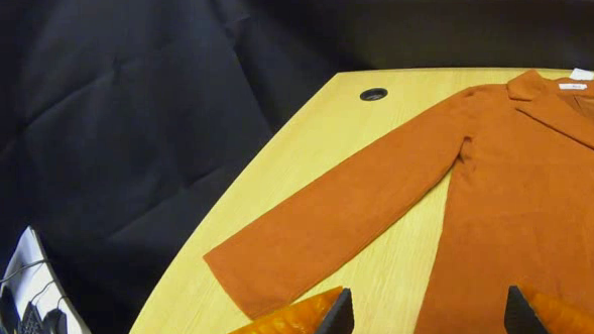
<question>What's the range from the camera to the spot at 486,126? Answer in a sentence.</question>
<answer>Seen from the camera, the spot at 486,126 lies at a depth of 0.384 meters.</answer>
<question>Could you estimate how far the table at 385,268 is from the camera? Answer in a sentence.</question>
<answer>In this image, the depth of the table at 385,268 is roughly 0.268 meters.</answer>
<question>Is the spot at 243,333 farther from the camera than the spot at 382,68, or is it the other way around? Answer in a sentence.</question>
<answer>Seen from the camera, of the spot at 243,333 and the spot at 382,68 the further one is the spot at 382,68.</answer>
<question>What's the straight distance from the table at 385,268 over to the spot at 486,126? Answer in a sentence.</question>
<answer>Measured in 3D, the distance from the table at 385,268 to the spot at 486,126 is 0.276 meters.</answer>
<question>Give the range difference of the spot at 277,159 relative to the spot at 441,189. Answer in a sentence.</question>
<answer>From the camera, the spot at 277,159 is more distant than the spot at 441,189 by 0.162 meters.</answer>
